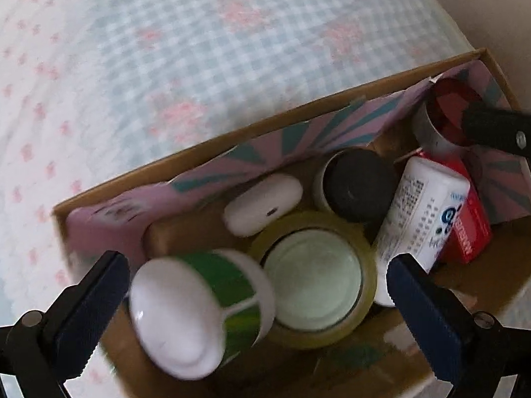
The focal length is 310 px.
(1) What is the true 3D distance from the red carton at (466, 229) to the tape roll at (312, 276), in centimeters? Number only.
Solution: 13.3
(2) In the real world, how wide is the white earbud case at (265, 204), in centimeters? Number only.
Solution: 3.0
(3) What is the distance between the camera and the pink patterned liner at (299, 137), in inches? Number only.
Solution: 7.4
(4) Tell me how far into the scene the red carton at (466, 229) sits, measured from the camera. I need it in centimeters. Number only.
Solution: 20.2
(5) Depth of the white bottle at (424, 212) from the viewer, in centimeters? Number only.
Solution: 17.9
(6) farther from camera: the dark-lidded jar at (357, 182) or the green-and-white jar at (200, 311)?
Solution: dark-lidded jar
